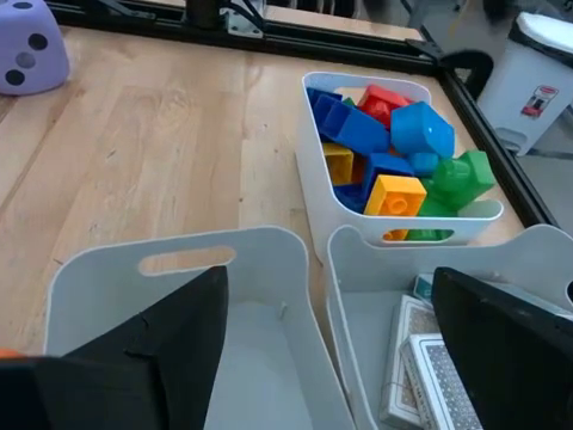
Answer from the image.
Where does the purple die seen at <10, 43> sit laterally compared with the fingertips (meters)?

0.286 m to the left.

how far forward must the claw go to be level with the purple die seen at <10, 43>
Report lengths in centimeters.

30.3 cm.

